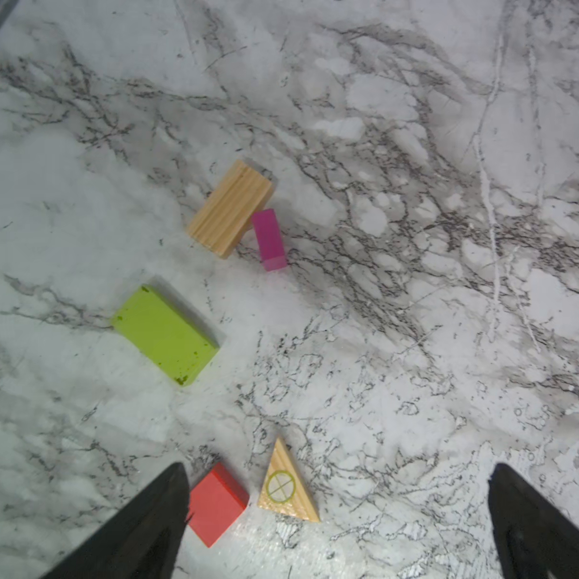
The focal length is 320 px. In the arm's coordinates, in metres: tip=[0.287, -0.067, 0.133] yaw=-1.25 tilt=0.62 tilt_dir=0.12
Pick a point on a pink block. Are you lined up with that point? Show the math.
Pink block: pixel (268, 239)
Going straight down, the gripper lands at: (306, 405)
Gap right in the picture ≈ -0.027 m
Gap up in the picture ≈ 0.101 m
Picture right, in the arm's axes = (cos(yaw), sin(yaw)) = (cos(-1.25), sin(-1.25)) = (0.315, -0.949)
Picture up, in the arm's axes = (-sin(yaw), cos(yaw)) = (0.949, 0.315)
Move = gap right · picture right + gap up · picture up = -0.027 · (0.315, -0.949) + 0.101 · (0.949, 0.315) = (0.087, 0.057) m
Target = tip + move = (0.287, -0.067) + (0.087, 0.057) = (0.374, -0.010) m
Distance to move = √(0.087² + 0.057²) = 0.104 m
Lined up (within 0.02 m)? 0.104 ≥ 0.02, so no
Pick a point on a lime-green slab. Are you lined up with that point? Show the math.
Lime-green slab: pixel (164, 334)
Going straight down, the gripper lands at: (306, 405)
Gap right in the picture ≈ -0.090 m
Gap up in the picture ≈ 0.045 m
Picture right, in the arm's axes = (cos(yaw), sin(yaw)) = (cos(-1.25), sin(-1.25)) = (0.315, -0.949)
Picture up, in the arm's axes = (-sin(yaw), cos(yaw)) = (0.949, 0.315)
Move = gap right · picture right + gap up · picture up = -0.090 · (0.315, -0.949) + 0.045 · (0.949, 0.315) = (0.014, 0.100) m
Target = tip + move = (0.287, -0.067) + (0.014, 0.100) = (0.301, 0.033) m
Distance to move = √(0.014² + 0.100²) = 0.101 m
Lined up (within 0.02 m)? 0.101 ≥ 0.02, so no
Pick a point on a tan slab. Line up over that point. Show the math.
Tan slab: pixel (230, 208)
Going straight down, the gripper lands at: (306, 405)
Gap right in the picture ≈ -0.053 m
Gap up in the picture ≈ 0.125 m
Picture right, in the arm's axes = (cos(yaw), sin(yaw)) = (cos(-1.25), sin(-1.25)) = (0.315, -0.949)
Picture up, in the arm's axes = (-sin(yaw), cos(yaw)) = (0.949, 0.315)
Move = gap right · picture right + gap up · picture up = -0.053 · (0.315, -0.949) + 0.125 · (0.949, 0.315) = (0.102, 0.090) m
Target = tip + move = (0.287, -0.067) + (0.102, 0.090) = (0.389, 0.023) m
Distance to move = √(0.102² + 0.090²) = 0.136 m
Lined up to begin with (within 0.02 m)? 0.136 ≥ 0.02, so no
